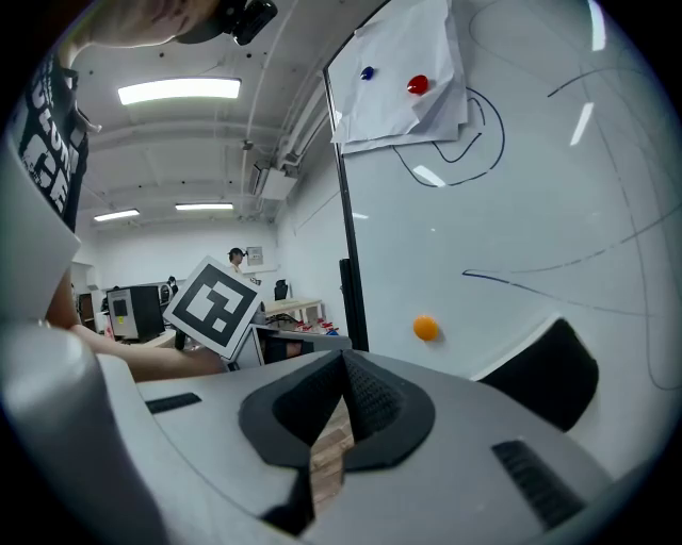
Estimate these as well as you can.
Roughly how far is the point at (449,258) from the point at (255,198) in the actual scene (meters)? 4.43 m
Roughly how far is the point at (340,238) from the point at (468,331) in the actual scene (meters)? 1.91 m
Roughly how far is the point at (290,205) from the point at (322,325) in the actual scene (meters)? 2.71 m
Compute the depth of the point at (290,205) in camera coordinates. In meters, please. 3.36 m
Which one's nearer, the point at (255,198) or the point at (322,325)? the point at (322,325)
